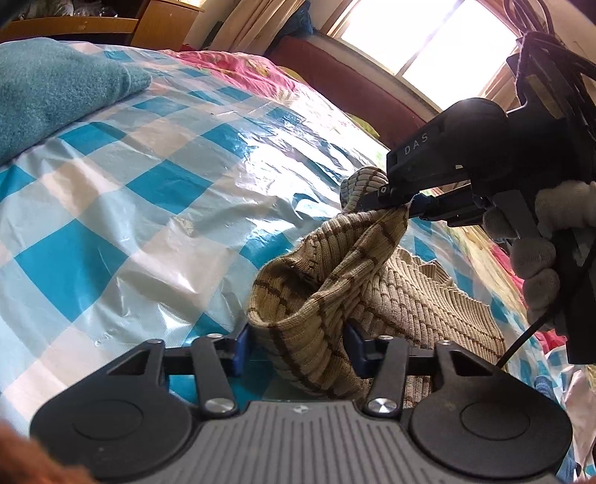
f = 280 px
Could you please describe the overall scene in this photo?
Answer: A black gripper is in front of a ribbed, beige striped knitted item on a bed-like surface covered with a shiny blue-and-white checked sheet. A second black gripper, held by a grey-gloved hand, is pinching the knitted item from the right. A bright window with curtains is in the background.
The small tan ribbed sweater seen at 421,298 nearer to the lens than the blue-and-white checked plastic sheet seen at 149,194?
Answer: no
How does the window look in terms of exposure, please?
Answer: Very bright and overexposed.
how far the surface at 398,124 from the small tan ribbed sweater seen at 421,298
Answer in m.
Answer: approx. 2.030 metres
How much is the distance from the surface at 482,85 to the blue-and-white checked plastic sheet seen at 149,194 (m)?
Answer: approx. 2.718 metres
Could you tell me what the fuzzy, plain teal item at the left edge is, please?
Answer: It is a piece of soft, folded fabric that looks like a towel or blanket.
